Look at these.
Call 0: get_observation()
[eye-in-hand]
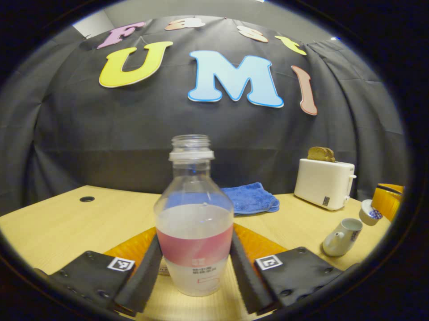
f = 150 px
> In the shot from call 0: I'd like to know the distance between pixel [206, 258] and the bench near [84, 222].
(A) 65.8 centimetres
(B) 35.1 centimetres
(B)
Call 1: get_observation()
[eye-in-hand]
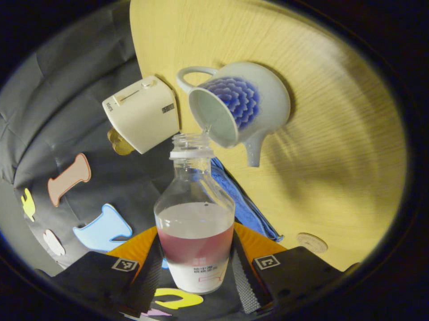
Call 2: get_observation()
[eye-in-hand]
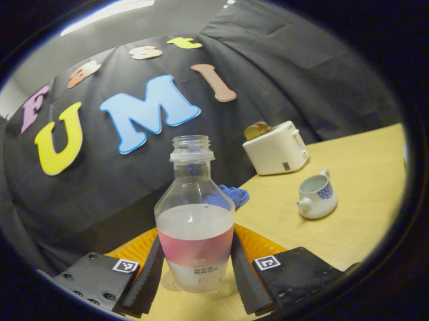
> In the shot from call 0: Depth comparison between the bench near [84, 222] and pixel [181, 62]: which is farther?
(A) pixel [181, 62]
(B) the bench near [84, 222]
(A)
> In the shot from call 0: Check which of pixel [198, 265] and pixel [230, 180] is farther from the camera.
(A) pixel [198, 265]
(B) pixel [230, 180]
(B)
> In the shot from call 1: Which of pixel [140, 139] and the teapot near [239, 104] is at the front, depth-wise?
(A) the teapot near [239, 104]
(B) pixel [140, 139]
(A)
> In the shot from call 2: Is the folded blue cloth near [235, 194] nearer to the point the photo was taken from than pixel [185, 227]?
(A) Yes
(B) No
(B)
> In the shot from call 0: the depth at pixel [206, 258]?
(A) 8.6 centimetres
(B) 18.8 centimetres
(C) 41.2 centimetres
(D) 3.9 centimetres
(A)
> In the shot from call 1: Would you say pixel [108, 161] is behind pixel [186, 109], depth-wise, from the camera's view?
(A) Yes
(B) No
(A)
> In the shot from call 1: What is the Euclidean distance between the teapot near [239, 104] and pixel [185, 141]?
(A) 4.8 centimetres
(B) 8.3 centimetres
(A)
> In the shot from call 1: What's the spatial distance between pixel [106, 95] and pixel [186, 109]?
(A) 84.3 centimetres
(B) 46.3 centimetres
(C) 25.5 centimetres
(B)
